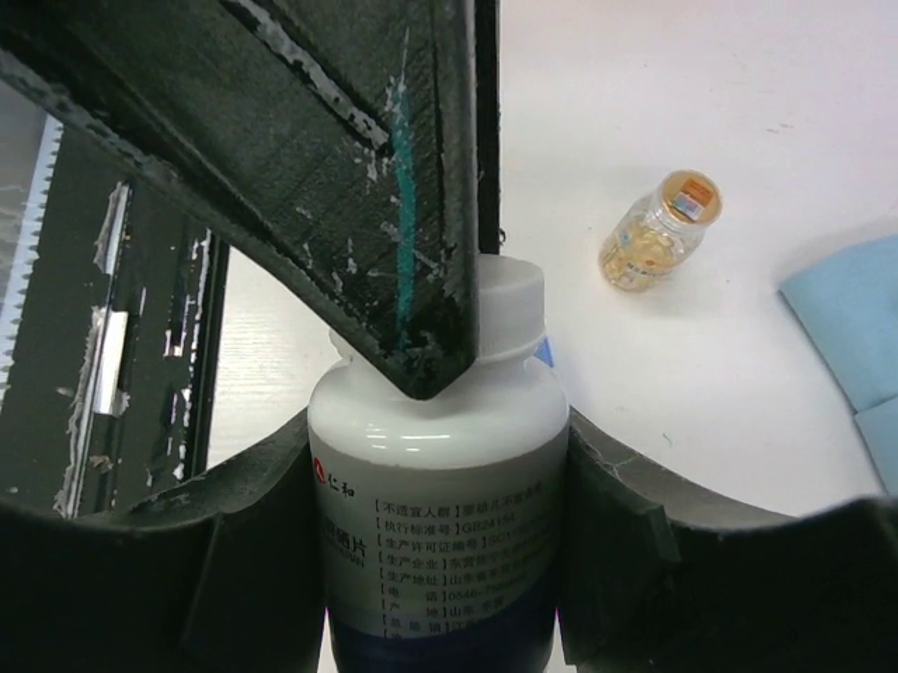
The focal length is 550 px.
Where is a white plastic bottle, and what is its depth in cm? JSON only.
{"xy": [438, 491], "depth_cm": 8.5}
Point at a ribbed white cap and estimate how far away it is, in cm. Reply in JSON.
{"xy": [512, 286], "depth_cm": 8.9}
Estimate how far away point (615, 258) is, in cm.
38.8
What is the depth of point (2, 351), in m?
0.35
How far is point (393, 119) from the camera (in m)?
0.07
